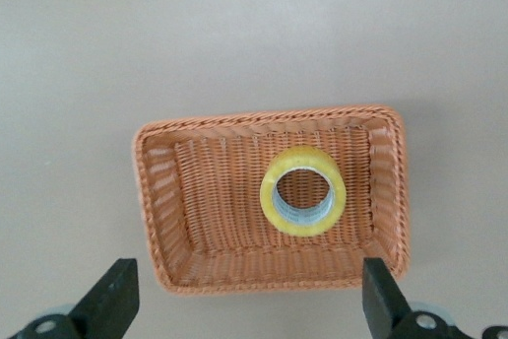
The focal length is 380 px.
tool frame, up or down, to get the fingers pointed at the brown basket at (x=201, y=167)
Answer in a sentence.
The gripper should go down.
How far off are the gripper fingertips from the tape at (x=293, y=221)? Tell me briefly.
35 centimeters.
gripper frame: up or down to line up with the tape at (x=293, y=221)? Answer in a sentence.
Move the gripper down.
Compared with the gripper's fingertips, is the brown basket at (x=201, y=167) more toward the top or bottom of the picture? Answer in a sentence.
The brown basket at (x=201, y=167) is nearer the top of the picture than the gripper's fingertips.
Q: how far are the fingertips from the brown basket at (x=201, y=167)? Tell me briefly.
My estimate: 40 centimeters.
